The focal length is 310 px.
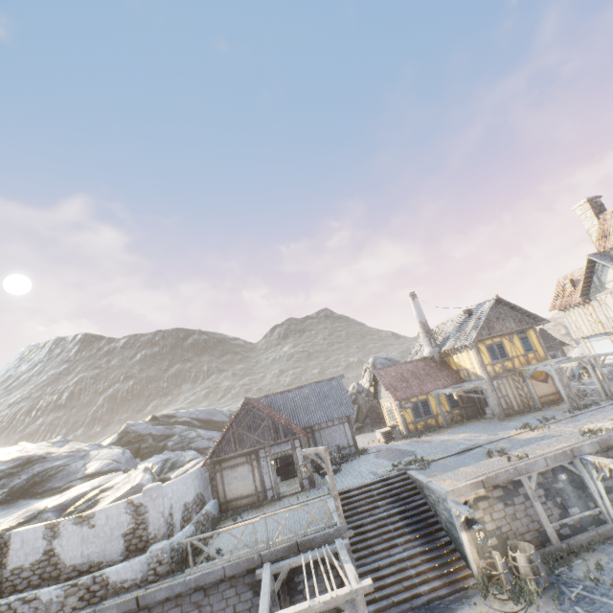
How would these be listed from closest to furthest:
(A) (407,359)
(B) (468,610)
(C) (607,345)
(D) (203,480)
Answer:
(B) (468,610) < (D) (203,480) < (C) (607,345) < (A) (407,359)

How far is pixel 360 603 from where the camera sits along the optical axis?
8.80m

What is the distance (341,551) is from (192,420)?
2978 centimetres

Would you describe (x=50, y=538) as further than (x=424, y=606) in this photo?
Yes

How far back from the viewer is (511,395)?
23.3m

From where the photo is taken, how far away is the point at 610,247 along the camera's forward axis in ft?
74.7

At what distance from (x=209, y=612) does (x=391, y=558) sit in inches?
294

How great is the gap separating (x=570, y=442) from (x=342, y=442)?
14.1m

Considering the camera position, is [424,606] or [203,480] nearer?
[424,606]

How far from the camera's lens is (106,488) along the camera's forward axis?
714 inches

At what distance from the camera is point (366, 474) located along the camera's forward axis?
59.5 feet

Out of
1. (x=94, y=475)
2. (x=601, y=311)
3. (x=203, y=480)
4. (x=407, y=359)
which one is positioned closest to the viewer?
(x=203, y=480)

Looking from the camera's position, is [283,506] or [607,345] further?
[607,345]

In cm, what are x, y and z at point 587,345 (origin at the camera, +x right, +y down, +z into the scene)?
(2592, 358, 2827)

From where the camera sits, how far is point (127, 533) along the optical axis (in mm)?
12766

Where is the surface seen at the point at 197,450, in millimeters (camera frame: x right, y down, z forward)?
(-11062, 14668, 31188)

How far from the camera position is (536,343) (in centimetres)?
2470

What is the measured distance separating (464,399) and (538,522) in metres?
13.2

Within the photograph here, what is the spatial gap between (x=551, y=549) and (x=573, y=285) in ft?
81.7

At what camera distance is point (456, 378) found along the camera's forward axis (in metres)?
26.4

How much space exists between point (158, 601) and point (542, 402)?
87.2ft

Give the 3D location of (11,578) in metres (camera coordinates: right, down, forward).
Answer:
(-11.57, 10.67, 12.04)

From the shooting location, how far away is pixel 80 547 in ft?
41.0
